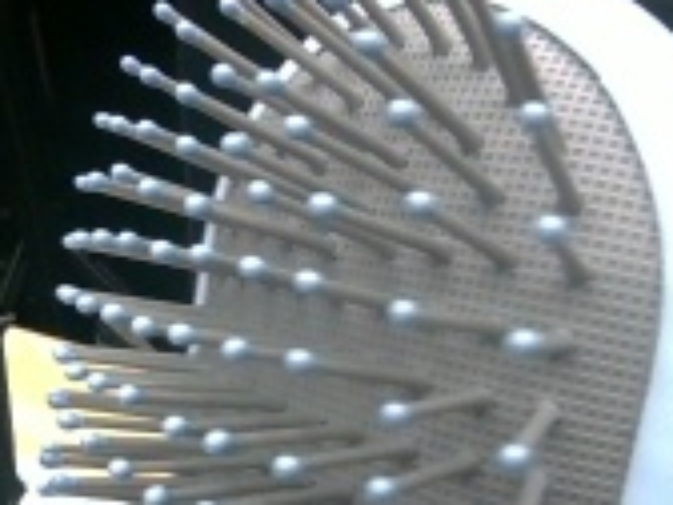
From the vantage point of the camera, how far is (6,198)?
4.585ft

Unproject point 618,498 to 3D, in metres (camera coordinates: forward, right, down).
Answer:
(0.078, 0.025, 0.022)

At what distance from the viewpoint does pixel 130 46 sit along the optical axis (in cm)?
133.5

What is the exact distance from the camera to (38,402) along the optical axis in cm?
41.7

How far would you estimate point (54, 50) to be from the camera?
4.445 feet

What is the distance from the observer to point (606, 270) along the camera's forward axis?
0.080 metres

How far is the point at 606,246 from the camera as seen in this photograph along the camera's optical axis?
3.16 inches

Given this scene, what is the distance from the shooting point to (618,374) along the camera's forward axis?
7.8 cm

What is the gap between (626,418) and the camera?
0.078 meters

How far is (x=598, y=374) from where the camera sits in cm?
7.9
